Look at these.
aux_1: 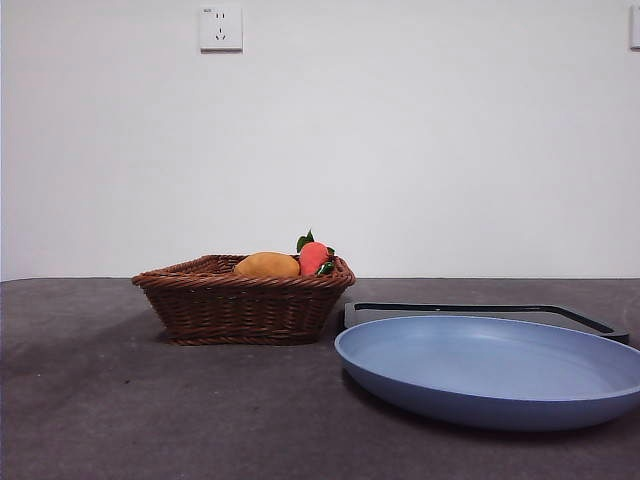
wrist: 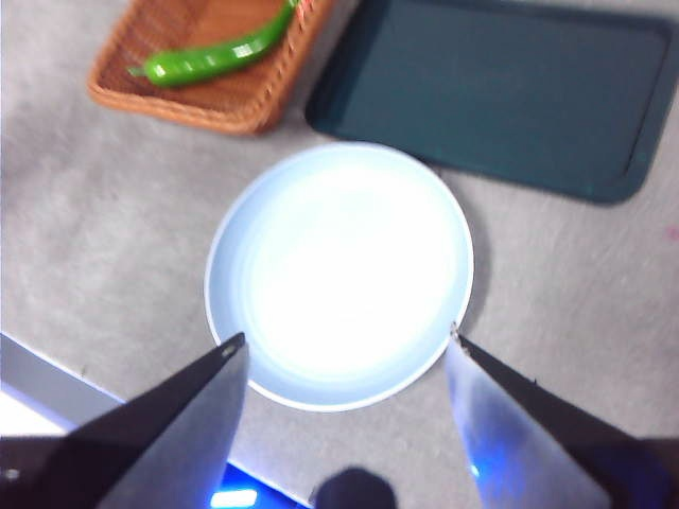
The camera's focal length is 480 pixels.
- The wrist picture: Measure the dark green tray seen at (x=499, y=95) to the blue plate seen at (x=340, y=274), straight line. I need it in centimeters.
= 18.8
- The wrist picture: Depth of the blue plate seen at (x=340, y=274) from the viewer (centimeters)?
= 36.5
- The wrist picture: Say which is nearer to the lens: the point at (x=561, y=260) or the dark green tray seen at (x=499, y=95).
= point at (x=561, y=260)
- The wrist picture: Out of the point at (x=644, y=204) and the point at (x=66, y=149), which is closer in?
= point at (x=644, y=204)
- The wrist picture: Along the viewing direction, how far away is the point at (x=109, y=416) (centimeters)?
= 8.5
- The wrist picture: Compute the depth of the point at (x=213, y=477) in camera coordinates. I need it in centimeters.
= 10.4
